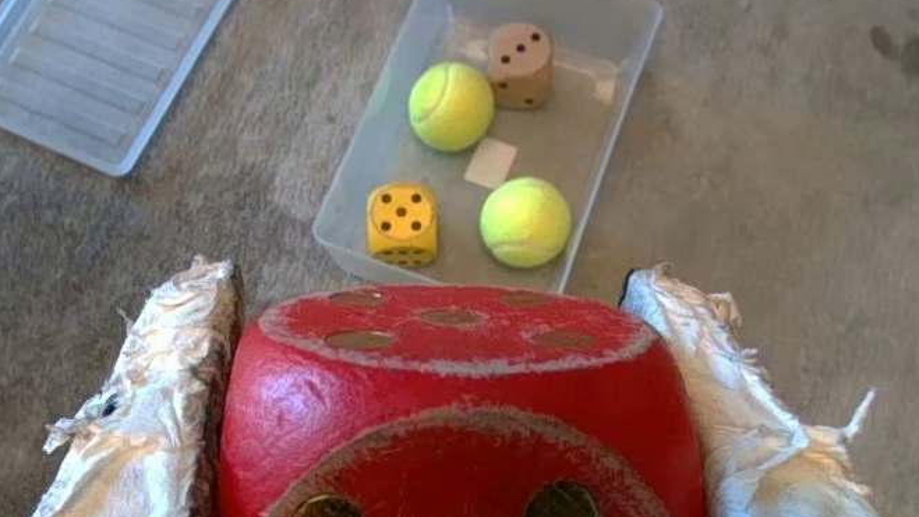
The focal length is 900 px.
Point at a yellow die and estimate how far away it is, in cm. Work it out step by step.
Location: (400, 205)
Endpoints: (367, 225), (437, 225)
Span in the image = 437 − 367 = 70 px
True span ≈ 5.2 cm
Depth = focal length × true span / span in the image = 900 × 5.2 / 70 = 66.9 cm
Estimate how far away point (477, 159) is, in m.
0.729
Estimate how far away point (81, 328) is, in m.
0.723
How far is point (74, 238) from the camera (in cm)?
74.4
